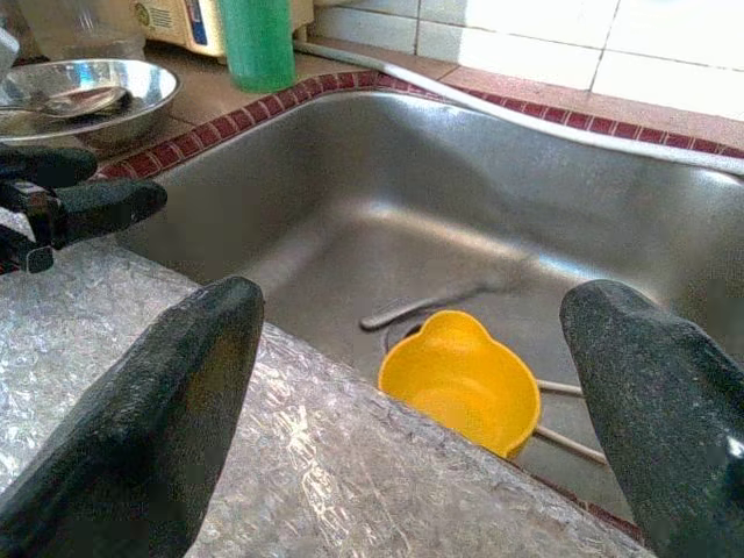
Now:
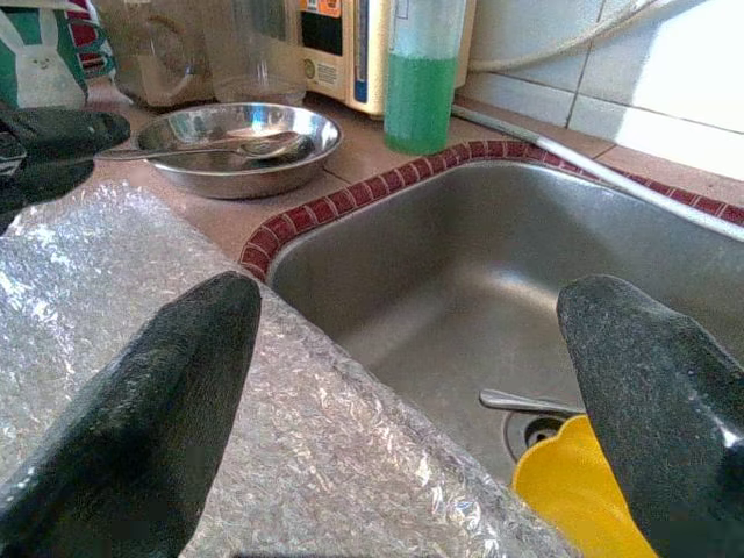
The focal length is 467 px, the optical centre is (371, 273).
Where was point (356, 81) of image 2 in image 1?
[192, 24]
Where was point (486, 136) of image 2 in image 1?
[336, 69]
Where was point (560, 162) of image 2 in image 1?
[408, 86]
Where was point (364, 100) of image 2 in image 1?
[204, 42]
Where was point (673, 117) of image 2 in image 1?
[502, 33]
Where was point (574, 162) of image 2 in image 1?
[420, 85]
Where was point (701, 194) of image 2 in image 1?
[528, 100]
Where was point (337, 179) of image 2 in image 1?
[183, 123]
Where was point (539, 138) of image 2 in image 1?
[386, 66]
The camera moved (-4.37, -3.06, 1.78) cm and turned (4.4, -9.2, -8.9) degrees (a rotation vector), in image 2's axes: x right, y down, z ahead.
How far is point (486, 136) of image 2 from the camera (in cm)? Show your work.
Match in image 1: (336, 69)
Lens distortion: small
Without the rotation = (336, 69) rotated by (-4.4, 9.2, 8.9) degrees = (439, 112)
Disparity in x = 439 − 486 = -47 px
Pixels from centre = 439 − 371 = 68 px
Depth = (focal length × move right − pixels from centre × move ahead) / disparity = (467 × (-4.37) − 68 × 1.78) / (-47) = (-2040.79 − 121.04) / (-47) = -2161.83 / (-47) = 46.0 cm
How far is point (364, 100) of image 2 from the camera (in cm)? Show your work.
Match in image 1: (204, 42)
Lens distortion: small
Without the rotation = (204, 42) rotated by (-4.4, 9.2, 8.9) degrees = (320, 77)
Disparity in x = 320 − 364 = -44 px
Pixels from centre = 320 − 371 = -51 px
Depth = (focal length × move right − pixels from centre × move ahead) / disparity = (467 × (-4.37) − (-51) × 1.78) / (-44) = (-2040.79 − (-90.78)) / (-44) = -1950.01 / (-44) = 44.3 cm
